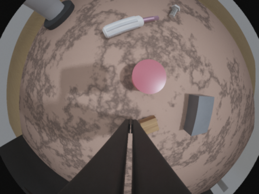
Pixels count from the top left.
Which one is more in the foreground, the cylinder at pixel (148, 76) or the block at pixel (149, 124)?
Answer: The cylinder
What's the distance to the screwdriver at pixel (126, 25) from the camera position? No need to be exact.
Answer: 94 mm
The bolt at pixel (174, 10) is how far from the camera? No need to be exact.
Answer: 91 mm
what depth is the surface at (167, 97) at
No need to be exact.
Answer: 124 mm
